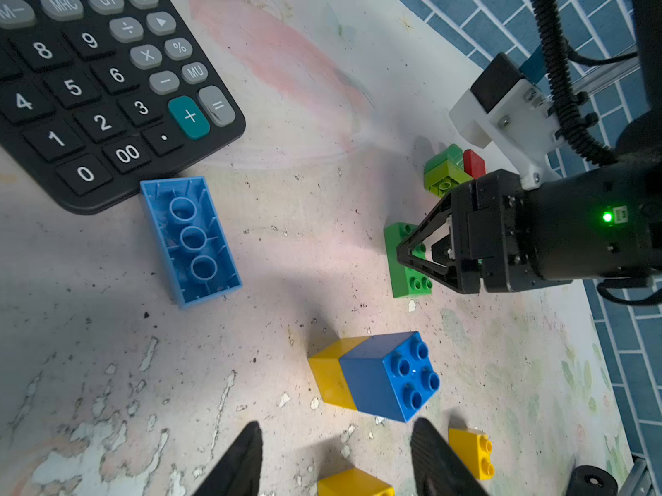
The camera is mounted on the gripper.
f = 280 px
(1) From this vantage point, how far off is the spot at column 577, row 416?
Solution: Around 39.9 centimeters.
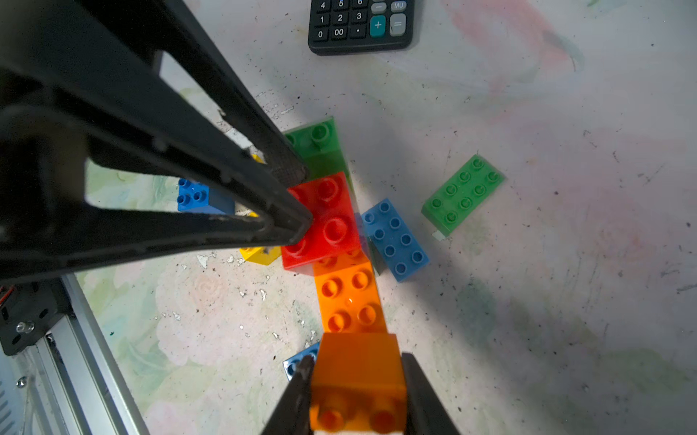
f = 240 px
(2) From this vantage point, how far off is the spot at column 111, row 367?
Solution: Around 24.4 centimeters.
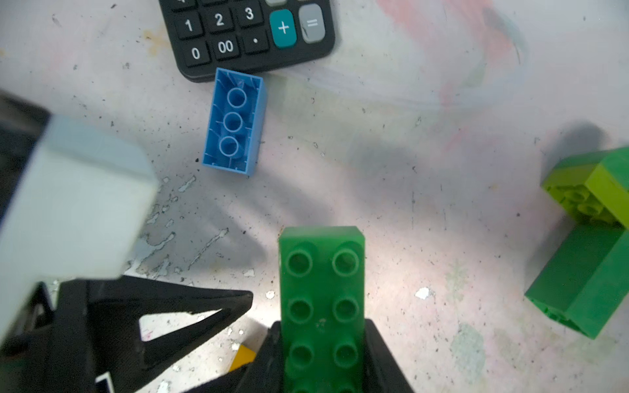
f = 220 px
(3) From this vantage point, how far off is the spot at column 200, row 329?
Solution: Around 13.1 centimeters.
